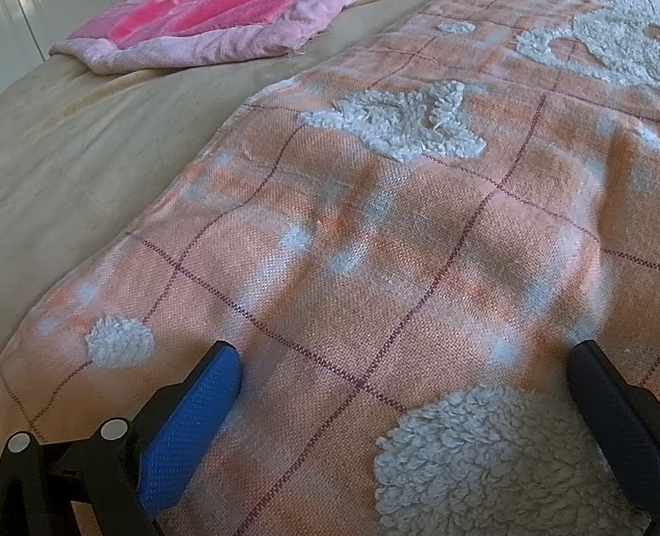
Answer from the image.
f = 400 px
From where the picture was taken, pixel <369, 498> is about 7.5 cm away.
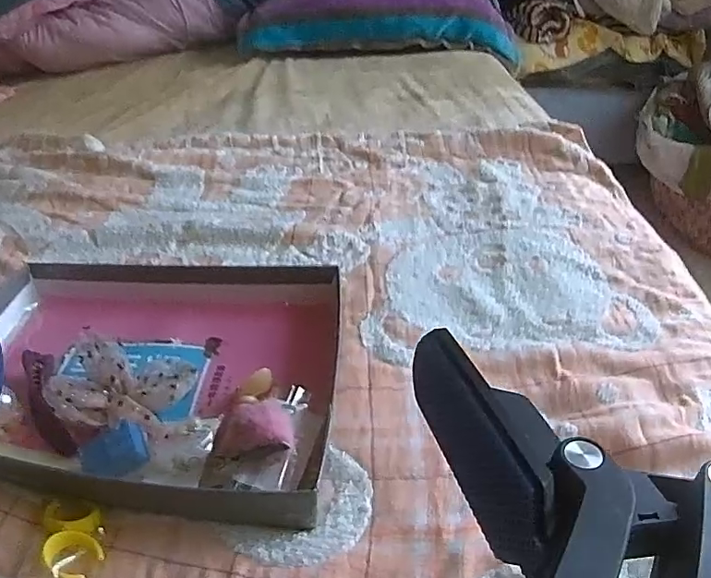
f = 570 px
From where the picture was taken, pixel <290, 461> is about 34.1 cm away.
